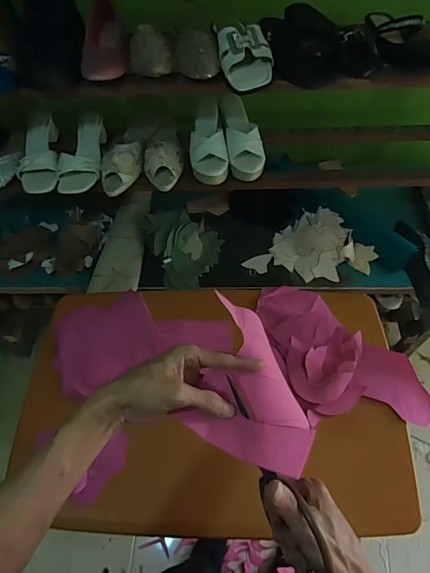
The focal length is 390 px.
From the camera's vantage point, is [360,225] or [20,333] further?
[20,333]

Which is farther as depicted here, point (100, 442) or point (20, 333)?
point (20, 333)

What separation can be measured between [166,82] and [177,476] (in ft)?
2.291

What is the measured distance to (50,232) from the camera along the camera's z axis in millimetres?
1148

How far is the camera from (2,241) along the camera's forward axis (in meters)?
1.093

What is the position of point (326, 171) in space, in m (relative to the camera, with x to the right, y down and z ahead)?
(0.346, -0.359, 1.210)

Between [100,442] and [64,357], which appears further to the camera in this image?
[64,357]

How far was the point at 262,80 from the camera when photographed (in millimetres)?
670

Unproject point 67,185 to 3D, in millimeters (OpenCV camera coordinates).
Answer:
(-325, -223, 857)

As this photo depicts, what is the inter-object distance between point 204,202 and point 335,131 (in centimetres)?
40.7

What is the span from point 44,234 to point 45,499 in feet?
3.058

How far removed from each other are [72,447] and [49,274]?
2.509 ft

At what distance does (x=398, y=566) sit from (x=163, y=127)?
1417 mm

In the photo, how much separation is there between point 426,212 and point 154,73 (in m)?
0.834

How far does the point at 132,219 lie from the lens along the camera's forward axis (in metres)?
1.041

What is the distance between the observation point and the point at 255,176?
2.768 ft

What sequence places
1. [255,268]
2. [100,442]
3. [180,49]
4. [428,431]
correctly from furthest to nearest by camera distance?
[428,431], [255,268], [180,49], [100,442]

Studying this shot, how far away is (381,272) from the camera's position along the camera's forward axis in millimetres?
1015

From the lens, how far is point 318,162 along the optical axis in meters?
1.211

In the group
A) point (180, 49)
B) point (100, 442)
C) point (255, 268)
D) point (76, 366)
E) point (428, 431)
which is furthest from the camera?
point (428, 431)

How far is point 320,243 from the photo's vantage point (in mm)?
1003

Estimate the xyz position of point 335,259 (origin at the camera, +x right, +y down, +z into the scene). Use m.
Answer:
(0.310, -0.071, 1.002)

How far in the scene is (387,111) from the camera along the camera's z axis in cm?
108.7
